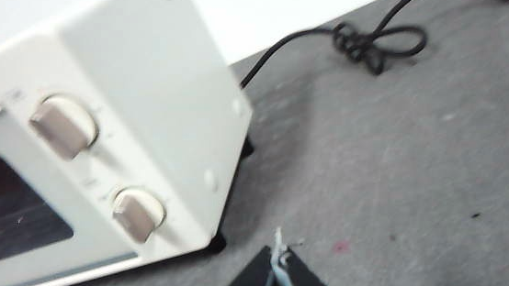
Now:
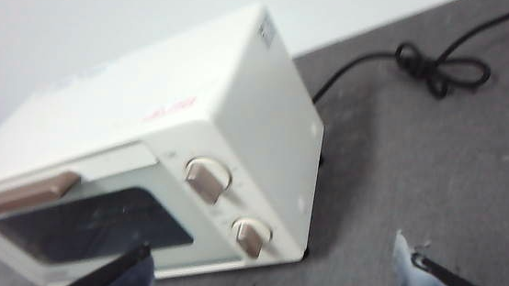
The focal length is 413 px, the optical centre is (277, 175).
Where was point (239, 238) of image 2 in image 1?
[116, 212]
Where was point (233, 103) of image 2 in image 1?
[97, 32]
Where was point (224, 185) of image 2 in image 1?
[89, 136]
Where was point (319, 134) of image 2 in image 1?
[244, 112]
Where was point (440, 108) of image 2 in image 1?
[378, 83]
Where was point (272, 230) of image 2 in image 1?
[164, 204]
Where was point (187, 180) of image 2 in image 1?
[31, 121]
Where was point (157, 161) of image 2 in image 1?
[1, 108]
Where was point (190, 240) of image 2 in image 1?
[71, 233]
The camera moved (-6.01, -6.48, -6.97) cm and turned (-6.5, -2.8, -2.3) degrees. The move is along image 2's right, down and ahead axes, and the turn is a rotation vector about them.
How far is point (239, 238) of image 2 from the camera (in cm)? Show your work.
Match in image 1: (116, 212)
Lens distortion: small
Corrected for the turn = (116, 212) rotated by (6.5, 2.8, 2.3) degrees = (139, 159)
Shift in x = 139 - 239 = -100 px
Pixels from centre = 139 - 277 = -138 px
Depth = (focal length · move right - pixels from centre · move ahead) / shift = (413 · (-6.01) - (-138) · (-6.97)) / (-100) = (-2482.13 - 961.86) / (-100) = -3443.99 / (-100) = 34.4 cm
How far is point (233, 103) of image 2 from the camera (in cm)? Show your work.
Match in image 1: (97, 32)
Lens distortion: small
Corrected for the turn = (97, 32) rotated by (6.5, 2.8, 2.3) degrees = (120, -26)
Shift in y = -26 - 103 = -129 px
Pixels from centre = -26 - 175 = -201 px
Depth = (focal length · move down - pixels from centre · move ahead) / shift = (413 · (-6.48) - (-201) · (-6.97)) / (-129) = (-2676.24 - 1400.97) / (-129) = -4077.21 / (-129) = 31.6 cm
